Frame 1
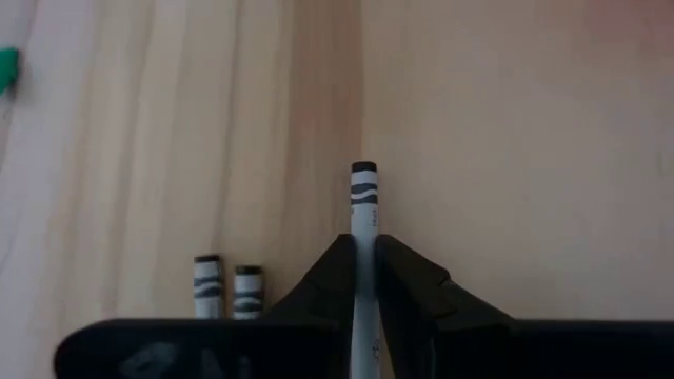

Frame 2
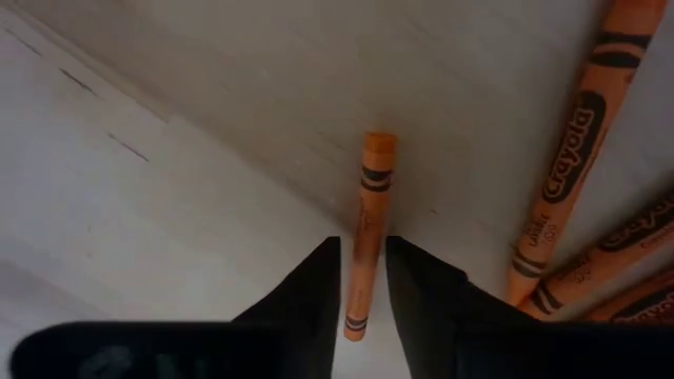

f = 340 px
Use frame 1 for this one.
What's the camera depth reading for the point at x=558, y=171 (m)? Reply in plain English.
0.111 metres, roughly.
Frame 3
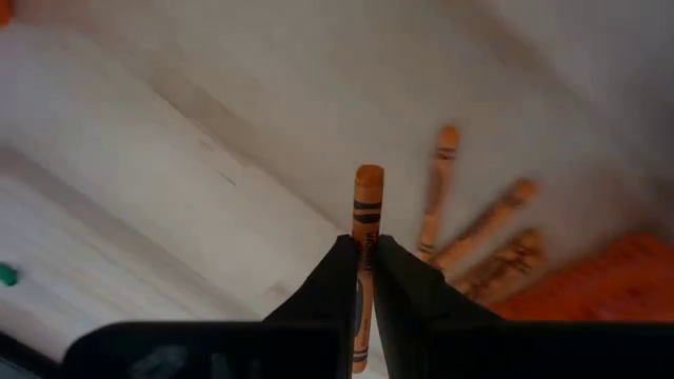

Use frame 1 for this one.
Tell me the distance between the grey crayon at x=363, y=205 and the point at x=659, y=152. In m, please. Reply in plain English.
It's about 0.098 metres.
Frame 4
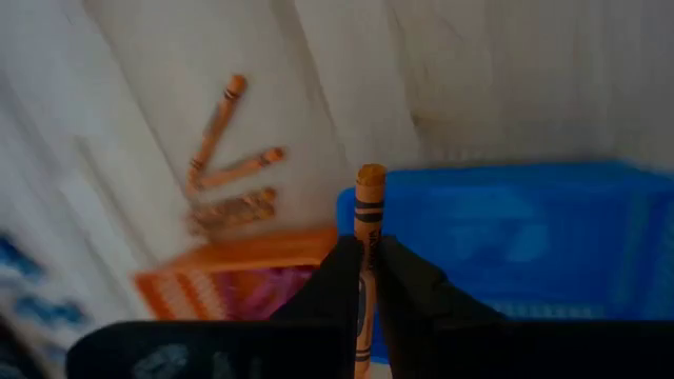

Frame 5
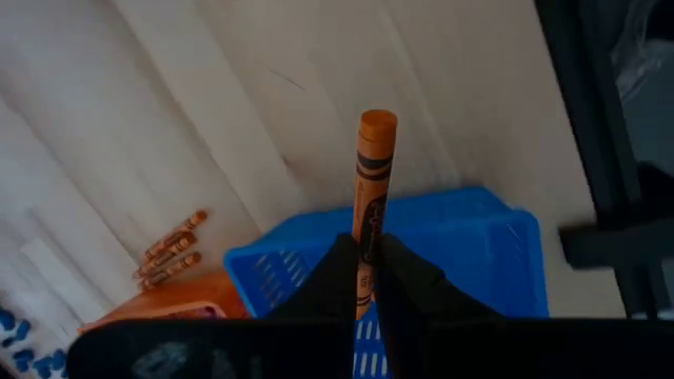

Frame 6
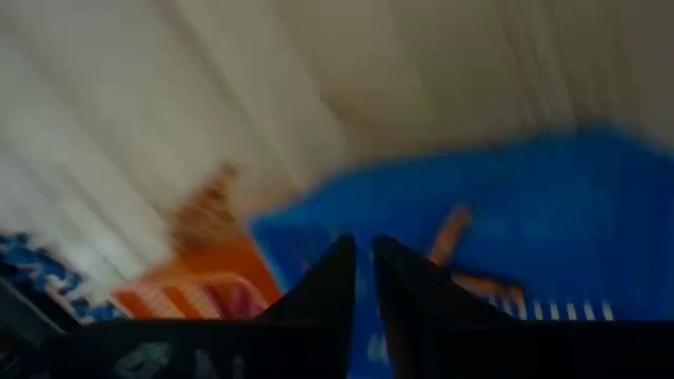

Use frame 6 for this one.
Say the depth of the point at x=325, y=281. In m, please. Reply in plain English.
Around 0.072 metres.
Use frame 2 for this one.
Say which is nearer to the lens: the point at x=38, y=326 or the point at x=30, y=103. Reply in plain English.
The point at x=30, y=103, by the look of it.
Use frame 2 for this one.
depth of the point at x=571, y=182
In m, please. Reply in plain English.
It's roughly 0.087 metres from the lens.
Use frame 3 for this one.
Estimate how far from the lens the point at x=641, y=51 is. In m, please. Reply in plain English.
Its depth is about 0.139 metres.
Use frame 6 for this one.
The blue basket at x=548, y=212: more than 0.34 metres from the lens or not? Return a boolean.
False
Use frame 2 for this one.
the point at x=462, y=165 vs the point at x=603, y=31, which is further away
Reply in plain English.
The point at x=462, y=165.
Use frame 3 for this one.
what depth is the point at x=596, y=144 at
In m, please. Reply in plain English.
The point at x=596, y=144 sits about 0.160 metres away.
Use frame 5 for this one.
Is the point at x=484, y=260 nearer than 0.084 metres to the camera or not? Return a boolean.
False
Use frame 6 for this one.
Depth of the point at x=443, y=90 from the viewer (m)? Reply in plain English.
Close to 0.143 metres.
